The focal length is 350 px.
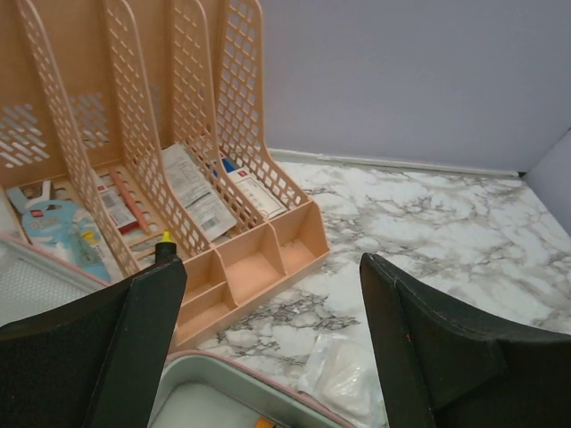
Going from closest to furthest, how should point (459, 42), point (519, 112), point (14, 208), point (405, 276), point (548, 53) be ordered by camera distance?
point (405, 276) < point (14, 208) < point (459, 42) < point (548, 53) < point (519, 112)

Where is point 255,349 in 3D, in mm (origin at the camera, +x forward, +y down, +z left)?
(427, 160, 41)

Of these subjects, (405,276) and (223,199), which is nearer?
(405,276)

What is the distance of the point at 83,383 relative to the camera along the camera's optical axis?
0.07m

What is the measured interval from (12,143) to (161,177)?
0.594 feet

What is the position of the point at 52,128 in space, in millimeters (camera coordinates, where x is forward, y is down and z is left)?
(441, -114, 301)

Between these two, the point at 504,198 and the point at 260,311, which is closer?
the point at 260,311

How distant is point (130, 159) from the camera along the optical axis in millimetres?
522

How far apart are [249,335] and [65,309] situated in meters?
0.37

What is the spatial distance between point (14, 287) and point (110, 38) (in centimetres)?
29.0

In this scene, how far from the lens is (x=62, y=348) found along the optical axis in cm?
6.7

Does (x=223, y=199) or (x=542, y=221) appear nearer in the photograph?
(x=223, y=199)

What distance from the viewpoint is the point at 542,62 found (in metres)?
0.64

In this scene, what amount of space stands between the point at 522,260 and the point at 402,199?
0.25 metres

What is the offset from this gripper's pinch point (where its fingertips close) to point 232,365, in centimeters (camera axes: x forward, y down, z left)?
(17.7, 11.9, 4.6)

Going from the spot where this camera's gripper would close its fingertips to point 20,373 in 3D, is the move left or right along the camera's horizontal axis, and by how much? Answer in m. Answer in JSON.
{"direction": "left", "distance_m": 0.037}

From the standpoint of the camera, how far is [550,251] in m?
0.69

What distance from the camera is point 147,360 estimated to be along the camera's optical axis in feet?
0.35

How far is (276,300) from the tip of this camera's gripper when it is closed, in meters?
0.34

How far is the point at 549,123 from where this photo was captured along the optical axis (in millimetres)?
766

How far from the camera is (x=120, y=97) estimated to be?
448 mm

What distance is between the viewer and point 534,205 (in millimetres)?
785

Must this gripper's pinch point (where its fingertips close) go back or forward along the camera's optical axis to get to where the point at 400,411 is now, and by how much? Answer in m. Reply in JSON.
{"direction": "back", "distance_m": 0.048}

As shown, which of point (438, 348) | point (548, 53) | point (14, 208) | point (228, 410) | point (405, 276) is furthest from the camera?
point (548, 53)

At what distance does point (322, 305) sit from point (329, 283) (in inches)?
1.53

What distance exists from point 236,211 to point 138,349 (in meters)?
0.40

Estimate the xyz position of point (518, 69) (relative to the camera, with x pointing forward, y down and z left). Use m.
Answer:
(0.644, -0.279, -0.428)
